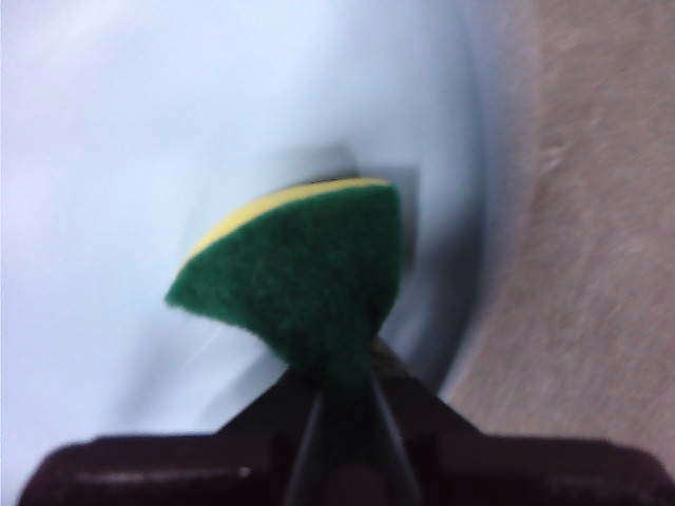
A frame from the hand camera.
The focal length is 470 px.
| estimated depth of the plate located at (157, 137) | 14 cm |
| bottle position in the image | no bottle in this image |
